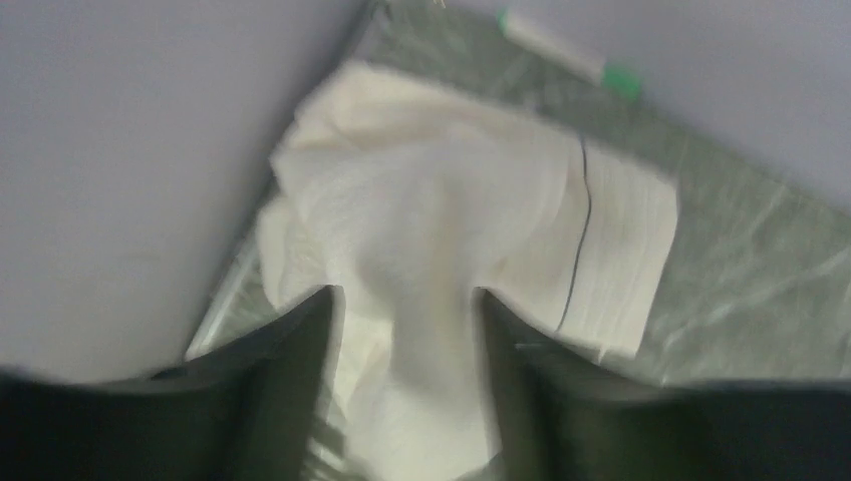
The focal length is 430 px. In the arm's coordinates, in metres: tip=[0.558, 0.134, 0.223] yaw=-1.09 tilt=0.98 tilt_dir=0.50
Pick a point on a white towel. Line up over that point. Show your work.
White towel: pixel (436, 152)
Going straight down, the gripper lands at: (424, 289)
Gap right in the image ~ 0.009 m
Gap up in the image ~ 0.098 m
Image right, in the arm's axes = (cos(yaw), sin(yaw)) = (cos(-1.09), sin(-1.09)) = (0.462, -0.887)
Image up, in the arm's axes = (-sin(yaw), cos(yaw)) = (0.887, 0.462)
Move = gap right * image right + gap up * image up = 0.009 * (0.462, -0.887) + 0.098 * (0.887, 0.462) = (0.091, 0.037) m
New position = tip + move = (0.558, 0.134) + (0.091, 0.037) = (0.649, 0.171) m
Distance to move = sqrt(0.091**2 + 0.037**2) = 0.098 m
Already lined up (within 0.02 m)? 0.098 >= 0.02, so no
